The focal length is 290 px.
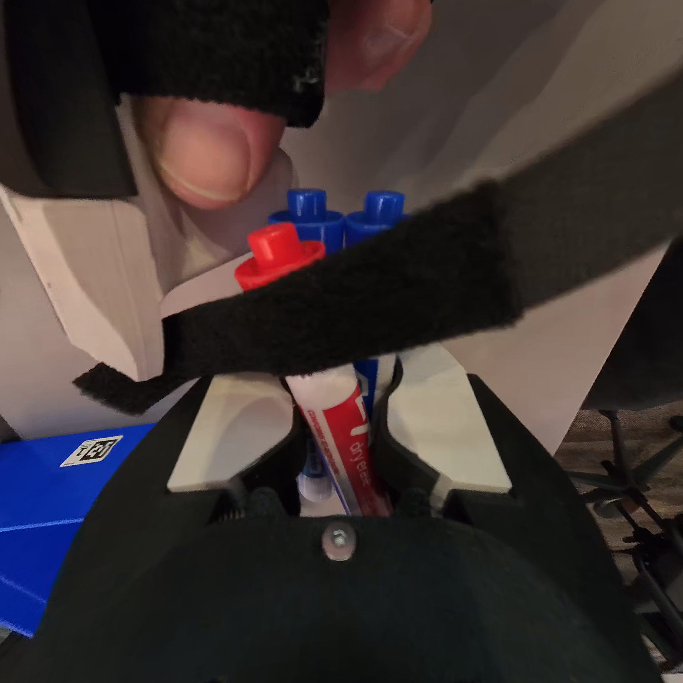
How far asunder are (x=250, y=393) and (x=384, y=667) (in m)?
0.064

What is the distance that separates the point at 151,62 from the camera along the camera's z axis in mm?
42

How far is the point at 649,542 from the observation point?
1080 mm

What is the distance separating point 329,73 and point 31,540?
20.25 inches

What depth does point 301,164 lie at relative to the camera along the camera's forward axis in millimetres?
179

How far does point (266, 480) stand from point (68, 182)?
68 millimetres

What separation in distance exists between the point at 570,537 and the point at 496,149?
20.4cm

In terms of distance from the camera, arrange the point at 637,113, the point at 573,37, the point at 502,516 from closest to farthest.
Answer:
the point at 637,113 → the point at 502,516 → the point at 573,37

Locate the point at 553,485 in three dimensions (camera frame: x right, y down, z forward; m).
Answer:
(0.045, 0.031, 0.061)

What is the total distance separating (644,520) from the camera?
5.866 ft

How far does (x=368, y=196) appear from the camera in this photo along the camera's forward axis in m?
0.069

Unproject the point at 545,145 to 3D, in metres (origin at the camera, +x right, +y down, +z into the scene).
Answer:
(0.125, -0.120, 0.175)

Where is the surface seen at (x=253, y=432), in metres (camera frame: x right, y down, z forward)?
(-0.023, 0.023, 0.074)

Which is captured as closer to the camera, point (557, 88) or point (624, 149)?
point (624, 149)

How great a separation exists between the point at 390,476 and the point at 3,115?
0.091m

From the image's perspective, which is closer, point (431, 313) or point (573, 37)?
point (431, 313)

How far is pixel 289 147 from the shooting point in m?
0.174

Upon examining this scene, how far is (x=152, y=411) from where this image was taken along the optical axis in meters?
0.284

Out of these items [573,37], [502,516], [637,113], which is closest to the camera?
[637,113]

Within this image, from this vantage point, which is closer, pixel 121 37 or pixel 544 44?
pixel 121 37

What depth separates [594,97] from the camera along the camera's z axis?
0.163 metres

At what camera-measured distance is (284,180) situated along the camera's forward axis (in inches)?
2.92

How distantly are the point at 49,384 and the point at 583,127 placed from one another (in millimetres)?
456
